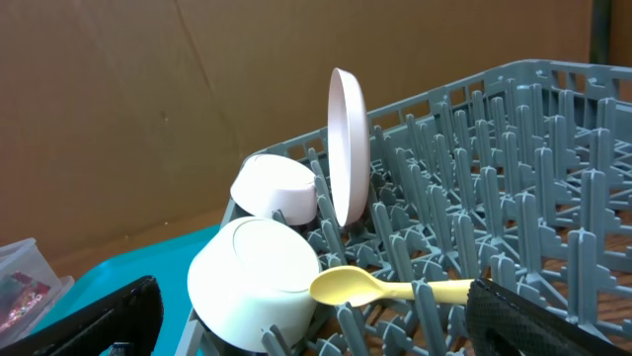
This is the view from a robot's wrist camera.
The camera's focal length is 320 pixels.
Need the left-right offset of the white cup at (255, 267) wrt the fingertips. Measure in centimetres.
=> Left 4.6 cm.
If you want to line up with the spoon, is it a left or a right move?
=> Right.
So how far away from us is the spoon in this picture? Measure in centimetres.
=> 25.2 cm.
